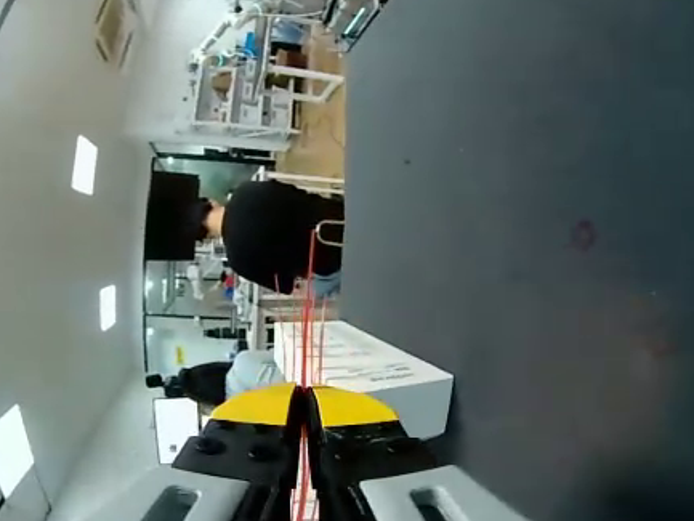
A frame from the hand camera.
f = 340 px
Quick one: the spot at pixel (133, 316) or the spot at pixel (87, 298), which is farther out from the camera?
the spot at pixel (133, 316)
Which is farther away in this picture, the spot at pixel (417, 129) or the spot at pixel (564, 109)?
the spot at pixel (417, 129)
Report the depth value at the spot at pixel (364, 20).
6.6 ft
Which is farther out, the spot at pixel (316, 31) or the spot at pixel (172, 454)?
the spot at pixel (316, 31)
